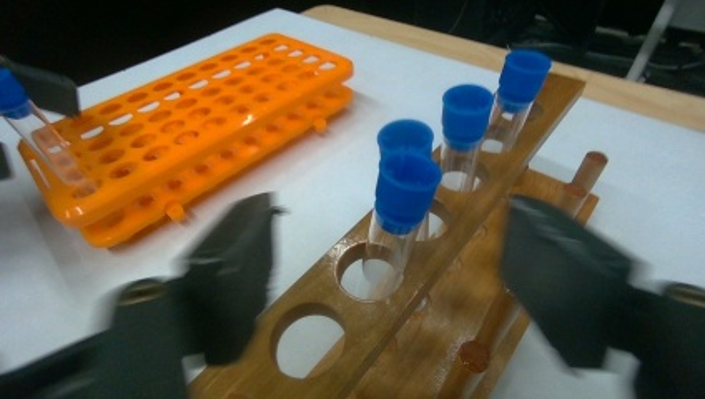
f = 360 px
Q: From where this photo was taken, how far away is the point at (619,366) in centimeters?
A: Maybe 17.1 cm.
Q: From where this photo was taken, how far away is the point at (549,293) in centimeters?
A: Maybe 7.3 cm.
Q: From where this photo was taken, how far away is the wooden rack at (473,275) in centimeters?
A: Maybe 19.6 cm.
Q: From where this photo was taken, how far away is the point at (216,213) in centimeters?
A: Maybe 26.6 cm.
